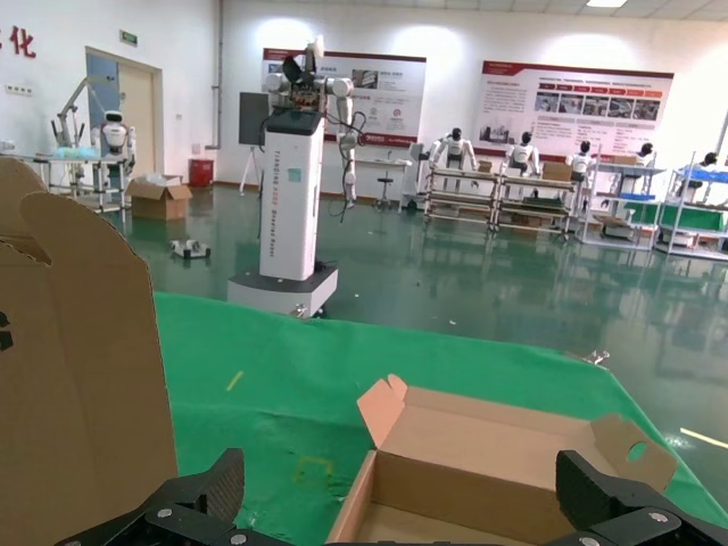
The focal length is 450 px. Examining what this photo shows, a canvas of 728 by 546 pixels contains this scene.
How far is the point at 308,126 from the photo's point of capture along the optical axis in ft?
7.605

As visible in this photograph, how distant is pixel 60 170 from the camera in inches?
173.76

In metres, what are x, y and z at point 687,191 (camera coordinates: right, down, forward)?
(3.830, -1.003, 5.255)

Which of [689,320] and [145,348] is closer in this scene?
[145,348]

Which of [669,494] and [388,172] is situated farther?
[388,172]

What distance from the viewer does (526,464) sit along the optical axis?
47.8cm

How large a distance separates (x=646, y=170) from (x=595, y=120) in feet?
3.320

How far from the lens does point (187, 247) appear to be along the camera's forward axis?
370.4 cm

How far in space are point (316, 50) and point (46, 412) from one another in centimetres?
270.4

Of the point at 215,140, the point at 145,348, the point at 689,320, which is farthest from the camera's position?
the point at 215,140

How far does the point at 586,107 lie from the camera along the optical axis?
19.573ft

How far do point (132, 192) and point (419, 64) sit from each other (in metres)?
4.102

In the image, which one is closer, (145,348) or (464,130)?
(145,348)

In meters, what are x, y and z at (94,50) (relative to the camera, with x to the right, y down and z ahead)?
(-2.998, -2.488, 4.865)

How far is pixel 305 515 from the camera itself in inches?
15.73

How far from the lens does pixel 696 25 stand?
18.326 feet

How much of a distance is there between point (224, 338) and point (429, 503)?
0.442m

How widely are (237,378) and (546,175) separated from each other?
610.1 centimetres

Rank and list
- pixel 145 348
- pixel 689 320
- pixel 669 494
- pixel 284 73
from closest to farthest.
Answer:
pixel 145 348 → pixel 669 494 → pixel 284 73 → pixel 689 320

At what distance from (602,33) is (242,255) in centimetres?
545.9

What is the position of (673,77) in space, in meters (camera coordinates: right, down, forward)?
(4.001, -2.576, 5.730)

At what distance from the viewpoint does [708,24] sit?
556.8 cm

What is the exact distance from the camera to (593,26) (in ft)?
18.910
